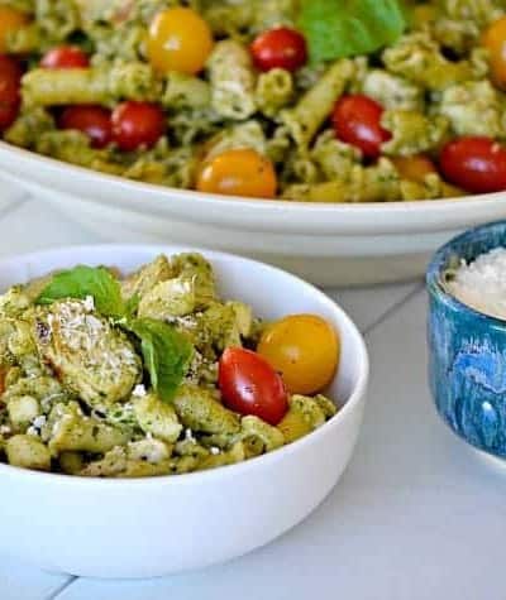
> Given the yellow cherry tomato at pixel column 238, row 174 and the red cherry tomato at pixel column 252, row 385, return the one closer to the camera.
red cherry tomato
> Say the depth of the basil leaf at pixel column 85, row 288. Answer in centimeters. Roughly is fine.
62
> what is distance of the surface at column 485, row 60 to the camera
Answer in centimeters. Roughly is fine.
78
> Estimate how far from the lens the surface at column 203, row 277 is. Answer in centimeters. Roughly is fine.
65
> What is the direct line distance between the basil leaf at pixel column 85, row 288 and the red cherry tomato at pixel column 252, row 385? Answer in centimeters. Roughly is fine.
6
